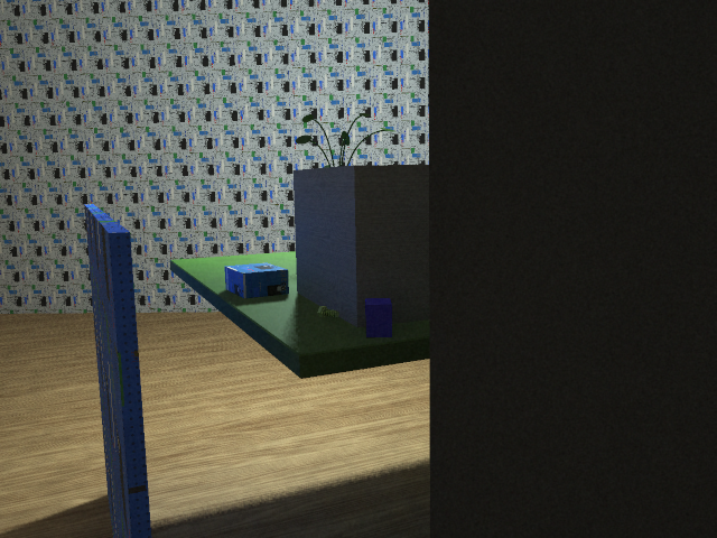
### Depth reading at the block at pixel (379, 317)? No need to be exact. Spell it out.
Thirty-one inches

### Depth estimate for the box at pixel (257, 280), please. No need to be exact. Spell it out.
Forty-three inches

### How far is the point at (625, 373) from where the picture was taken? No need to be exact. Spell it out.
Nineteen inches

